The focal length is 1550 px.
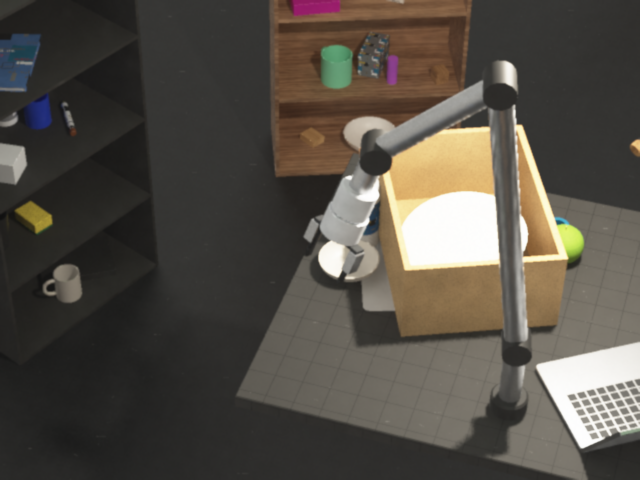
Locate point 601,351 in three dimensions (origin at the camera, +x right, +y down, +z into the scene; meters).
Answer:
(0.521, 0.206, 2.879)

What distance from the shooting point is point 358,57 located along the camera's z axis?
4.673m

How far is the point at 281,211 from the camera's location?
4582 millimetres

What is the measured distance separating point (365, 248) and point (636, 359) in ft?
1.879

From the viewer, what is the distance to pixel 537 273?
9.346ft

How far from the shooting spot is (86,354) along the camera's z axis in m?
4.138

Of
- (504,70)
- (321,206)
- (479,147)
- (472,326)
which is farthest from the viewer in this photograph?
(321,206)

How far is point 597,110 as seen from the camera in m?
4.968

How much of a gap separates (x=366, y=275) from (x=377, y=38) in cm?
174.9

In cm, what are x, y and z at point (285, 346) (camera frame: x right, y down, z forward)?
(-6.4, 19.8, 289.6)

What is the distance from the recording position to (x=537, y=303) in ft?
9.518

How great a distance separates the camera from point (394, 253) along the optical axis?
9.600 feet

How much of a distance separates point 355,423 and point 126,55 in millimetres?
1539

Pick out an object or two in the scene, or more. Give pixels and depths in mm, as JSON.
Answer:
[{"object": "bowl", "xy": [337, 255], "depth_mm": 3074}]

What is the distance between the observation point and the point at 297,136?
4831mm

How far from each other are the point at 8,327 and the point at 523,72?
1993 mm

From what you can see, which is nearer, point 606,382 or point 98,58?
point 606,382

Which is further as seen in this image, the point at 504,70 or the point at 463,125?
the point at 463,125
